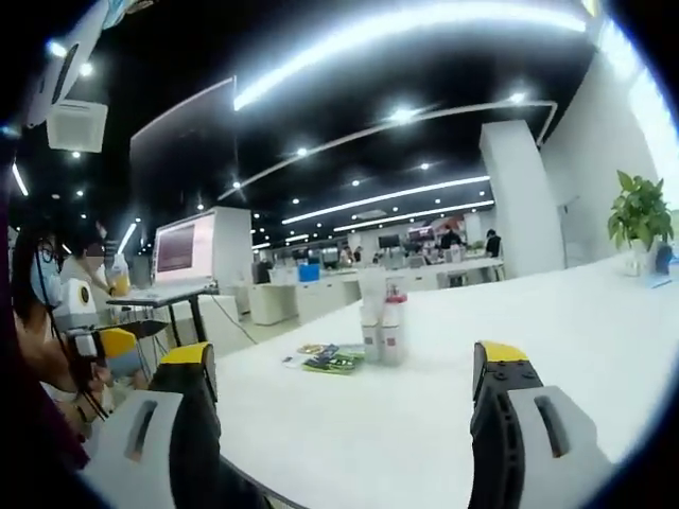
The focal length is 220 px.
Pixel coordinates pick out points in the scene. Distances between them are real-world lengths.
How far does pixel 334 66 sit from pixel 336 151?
68.65 inches

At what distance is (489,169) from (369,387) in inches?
129.28

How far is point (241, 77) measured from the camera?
151.1 cm

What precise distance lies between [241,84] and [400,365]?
2.464 meters

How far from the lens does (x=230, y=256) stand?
441.8 centimetres

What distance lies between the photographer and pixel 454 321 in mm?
557

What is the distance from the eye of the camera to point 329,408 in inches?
10.21

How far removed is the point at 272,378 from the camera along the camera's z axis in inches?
14.34

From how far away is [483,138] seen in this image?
7.894 ft

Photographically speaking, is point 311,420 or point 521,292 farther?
point 521,292

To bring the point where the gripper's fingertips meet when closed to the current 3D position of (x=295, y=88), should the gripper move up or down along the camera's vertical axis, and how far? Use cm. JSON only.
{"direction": "up", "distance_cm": 181.5}

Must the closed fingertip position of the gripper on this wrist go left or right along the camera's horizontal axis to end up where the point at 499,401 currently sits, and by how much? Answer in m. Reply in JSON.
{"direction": "right", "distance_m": 0.042}

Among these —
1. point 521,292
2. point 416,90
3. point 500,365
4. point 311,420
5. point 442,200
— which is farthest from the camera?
point 442,200

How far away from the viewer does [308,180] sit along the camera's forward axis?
4357 mm

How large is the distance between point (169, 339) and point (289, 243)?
422.6cm

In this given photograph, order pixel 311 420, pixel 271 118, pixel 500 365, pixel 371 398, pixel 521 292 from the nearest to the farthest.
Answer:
pixel 500 365 → pixel 311 420 → pixel 371 398 → pixel 521 292 → pixel 271 118

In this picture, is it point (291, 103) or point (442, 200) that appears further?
point (442, 200)

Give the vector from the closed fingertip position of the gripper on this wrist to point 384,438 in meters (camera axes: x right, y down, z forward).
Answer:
(0.034, 0.157, 0.055)

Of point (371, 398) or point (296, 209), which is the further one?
point (296, 209)

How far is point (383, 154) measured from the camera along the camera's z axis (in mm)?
3576

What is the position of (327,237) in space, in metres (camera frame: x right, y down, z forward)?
(-0.400, -0.301, 5.364)

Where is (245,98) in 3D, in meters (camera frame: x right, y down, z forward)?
(-0.969, -1.493, 1.685)

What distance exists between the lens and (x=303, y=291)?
3146 millimetres

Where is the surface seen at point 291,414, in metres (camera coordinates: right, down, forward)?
(-0.074, 0.231, 0.247)

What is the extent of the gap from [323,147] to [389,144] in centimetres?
107.7

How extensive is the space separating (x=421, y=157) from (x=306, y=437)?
418.2cm

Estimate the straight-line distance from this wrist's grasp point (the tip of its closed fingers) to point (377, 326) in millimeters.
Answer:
299
